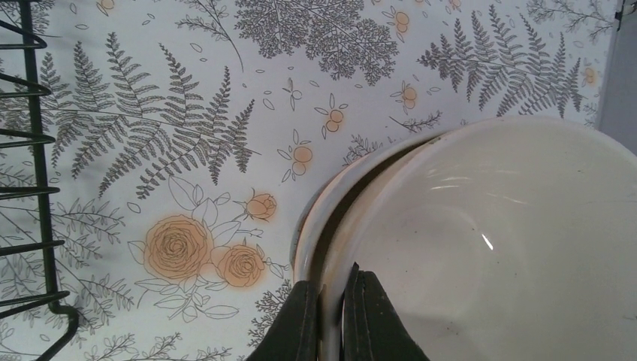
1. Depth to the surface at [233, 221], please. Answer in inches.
8.1 inches
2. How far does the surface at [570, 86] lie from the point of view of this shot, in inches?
10.9 inches
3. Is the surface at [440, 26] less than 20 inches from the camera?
yes
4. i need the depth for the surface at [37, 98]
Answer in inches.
6.7 inches
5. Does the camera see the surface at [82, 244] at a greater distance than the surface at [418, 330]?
yes
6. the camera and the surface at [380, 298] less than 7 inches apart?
yes
